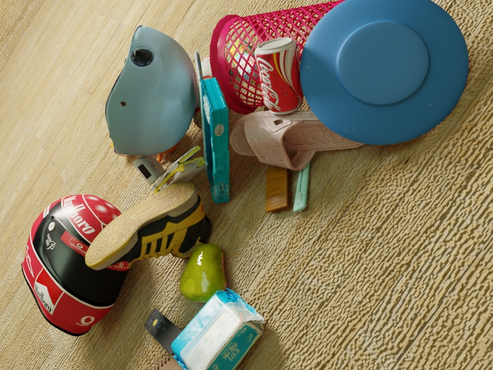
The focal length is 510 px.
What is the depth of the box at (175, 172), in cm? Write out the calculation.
Edges: (152, 187), (201, 147)
Actual size across the view ≈ 12.2 cm
Apparent size = √((201 - 152)² + (187 - 147)²) = 63 px
Depth = focal length · actual size / apparent size = 510 · 12.2 / 63 = 98.8 cm
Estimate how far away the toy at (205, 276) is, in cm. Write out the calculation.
Edges: (202, 244), (202, 302)
Actual size across the view ≈ 10.1 cm
Apparent size = 302 - 244 = 58 px
Depth = focal length · actual size / apparent size = 510 · 10.1 / 58 = 88.8 cm
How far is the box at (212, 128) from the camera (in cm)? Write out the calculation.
Edges: (198, 54), (212, 197)
Actual size across the view ≈ 26.2 cm
Apparent size = √((212 - 198)² + (197 - 54)²) = 144 px
Depth = focal length · actual size / apparent size = 510 · 26.2 / 144 = 92.8 cm
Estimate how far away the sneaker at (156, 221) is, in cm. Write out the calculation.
Edges: (86, 265), (203, 204)
Actual size across the view ≈ 24.4 cm
Apparent size = √((203 - 86)² + (265 - 204)²) = 132 px
Depth = focal length · actual size / apparent size = 510 · 24.4 / 132 = 94.3 cm
